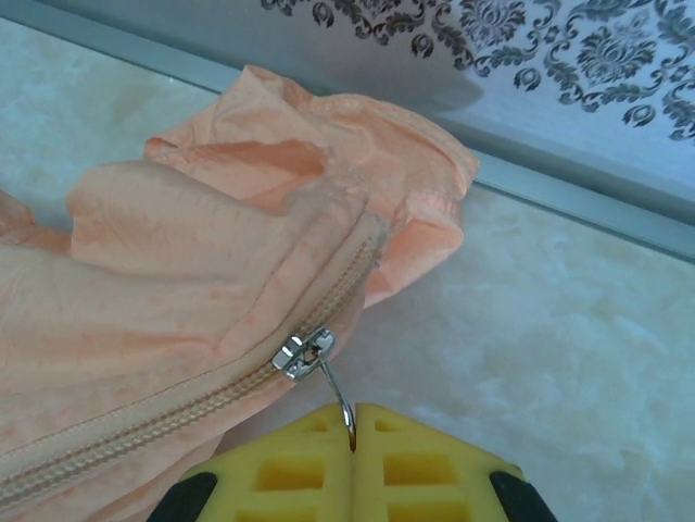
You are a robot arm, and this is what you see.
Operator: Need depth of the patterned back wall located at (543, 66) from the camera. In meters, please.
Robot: About 0.215 m
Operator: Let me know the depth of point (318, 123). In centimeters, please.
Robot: About 23.5 cm
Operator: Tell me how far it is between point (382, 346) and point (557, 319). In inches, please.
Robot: About 3.7 in
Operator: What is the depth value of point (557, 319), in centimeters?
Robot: About 22.6 cm
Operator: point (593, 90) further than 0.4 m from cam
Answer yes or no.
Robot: No
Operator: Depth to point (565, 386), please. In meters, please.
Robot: About 0.214 m
